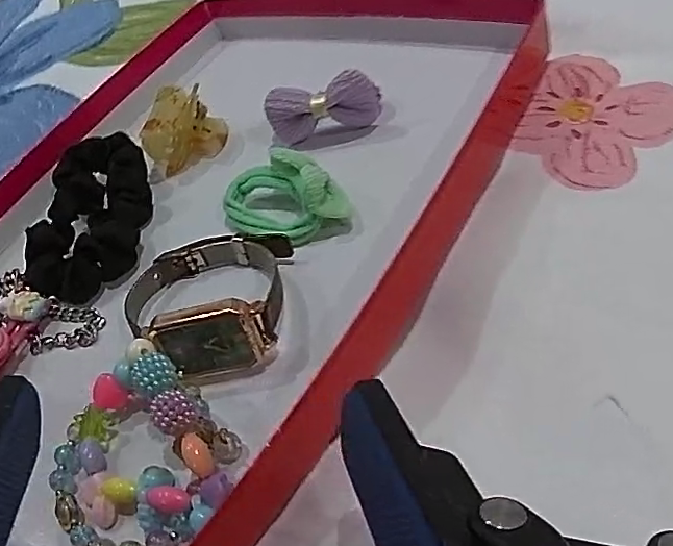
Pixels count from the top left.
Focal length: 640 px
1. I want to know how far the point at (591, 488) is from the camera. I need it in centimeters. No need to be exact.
It's roughly 15 cm from the lens.
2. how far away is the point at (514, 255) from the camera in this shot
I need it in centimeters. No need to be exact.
The point at (514, 255) sits about 21 cm away.
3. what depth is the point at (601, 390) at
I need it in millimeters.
172 mm from the camera.
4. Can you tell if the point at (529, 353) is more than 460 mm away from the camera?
No
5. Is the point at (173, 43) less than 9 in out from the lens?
No
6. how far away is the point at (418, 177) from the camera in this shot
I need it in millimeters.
About 242 mm.
